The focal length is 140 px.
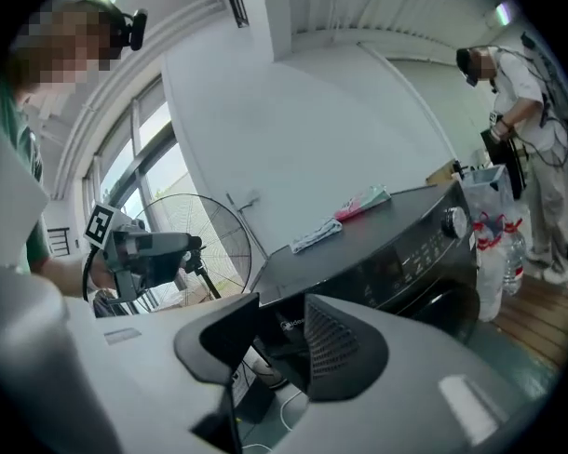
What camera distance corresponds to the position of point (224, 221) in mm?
967

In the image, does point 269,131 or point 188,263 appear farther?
point 269,131

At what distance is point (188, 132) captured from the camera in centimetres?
95.4

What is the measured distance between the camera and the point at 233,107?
0.914 metres

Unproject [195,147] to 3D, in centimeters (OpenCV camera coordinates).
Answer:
(-74.2, -66.9, 96.1)

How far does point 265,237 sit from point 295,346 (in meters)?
0.790

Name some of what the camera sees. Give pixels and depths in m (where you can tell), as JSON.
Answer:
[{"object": "drawer", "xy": [286, 321], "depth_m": 0.215}, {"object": "dial", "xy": [456, 220]}]

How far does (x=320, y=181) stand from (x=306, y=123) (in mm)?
469

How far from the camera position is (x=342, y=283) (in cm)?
20.0

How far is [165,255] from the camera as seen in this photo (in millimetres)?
157

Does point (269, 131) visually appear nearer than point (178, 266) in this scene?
No

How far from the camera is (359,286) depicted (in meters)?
0.196

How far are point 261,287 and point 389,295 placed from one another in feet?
0.882

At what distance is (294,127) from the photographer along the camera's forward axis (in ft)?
2.978

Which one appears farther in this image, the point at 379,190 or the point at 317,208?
the point at 317,208

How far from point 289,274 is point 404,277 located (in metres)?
0.226

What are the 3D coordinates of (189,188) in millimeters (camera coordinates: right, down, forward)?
(-998, -409, 1286)

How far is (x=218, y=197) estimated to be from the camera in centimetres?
97.8
